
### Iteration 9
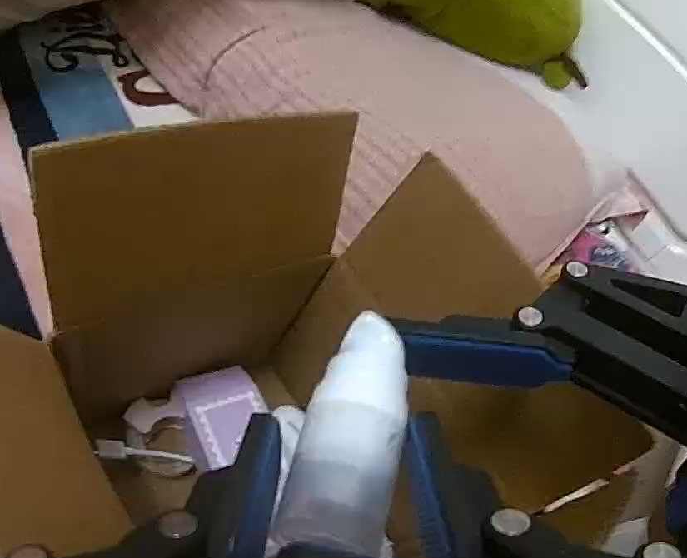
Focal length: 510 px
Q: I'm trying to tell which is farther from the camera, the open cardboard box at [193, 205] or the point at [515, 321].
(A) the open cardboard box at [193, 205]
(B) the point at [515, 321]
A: (A)
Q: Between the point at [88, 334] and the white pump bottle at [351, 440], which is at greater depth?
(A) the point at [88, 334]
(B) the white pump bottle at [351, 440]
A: (A)

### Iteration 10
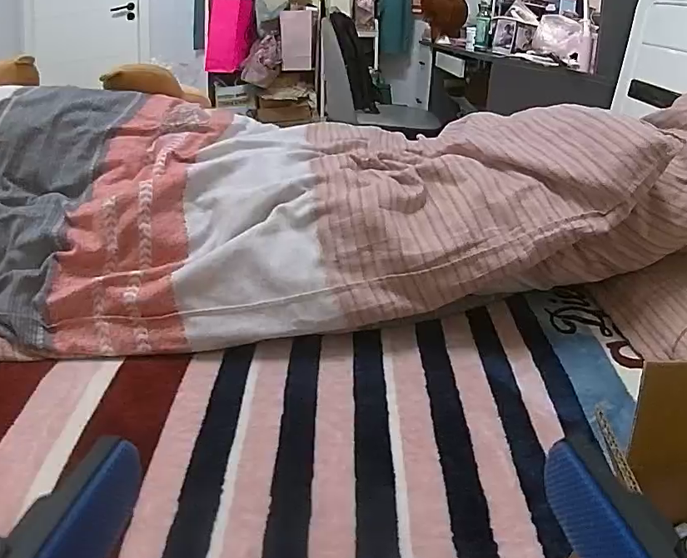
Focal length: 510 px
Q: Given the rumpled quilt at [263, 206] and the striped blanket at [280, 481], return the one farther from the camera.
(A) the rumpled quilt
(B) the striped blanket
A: (A)
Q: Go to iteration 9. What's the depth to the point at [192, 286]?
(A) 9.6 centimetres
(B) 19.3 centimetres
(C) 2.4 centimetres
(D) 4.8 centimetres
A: (B)
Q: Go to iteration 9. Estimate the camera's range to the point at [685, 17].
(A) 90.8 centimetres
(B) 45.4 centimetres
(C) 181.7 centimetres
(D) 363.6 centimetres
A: (B)
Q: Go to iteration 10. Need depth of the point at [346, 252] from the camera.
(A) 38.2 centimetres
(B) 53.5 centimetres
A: (B)
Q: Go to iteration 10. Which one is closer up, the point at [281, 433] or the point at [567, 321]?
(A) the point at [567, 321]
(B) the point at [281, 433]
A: (B)
